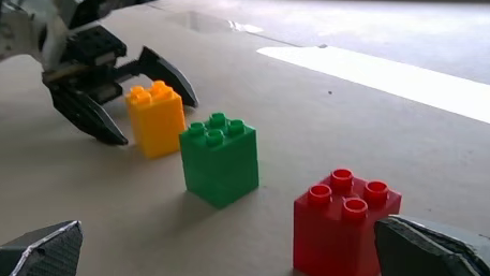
* **the yellow-orange cube seen at (156,118) width, estimated:** 35 mm.
* **the yellow-orange cube seen at (156,118) depth estimate:** 274 mm.
* **est. distance the green cube seen at (220,157) to the red cube seen at (347,230):** 81 mm.
* **measured depth of the green cube seen at (220,157):** 216 mm.
